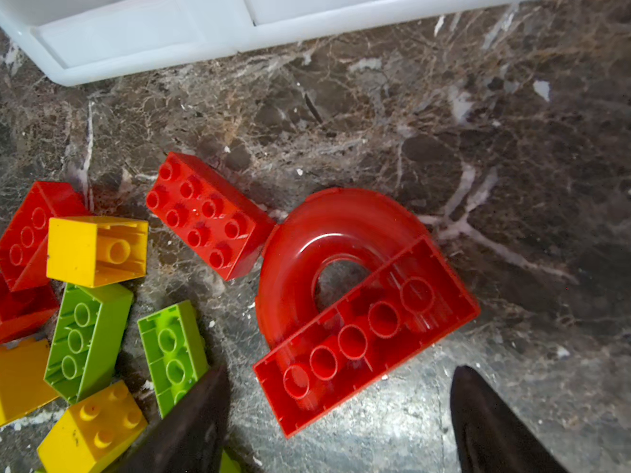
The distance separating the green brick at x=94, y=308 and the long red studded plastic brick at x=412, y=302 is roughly 0.181 m.
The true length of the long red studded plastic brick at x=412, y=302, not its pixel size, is 0.093 m.
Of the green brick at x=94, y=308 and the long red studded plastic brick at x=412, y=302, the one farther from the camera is the green brick.
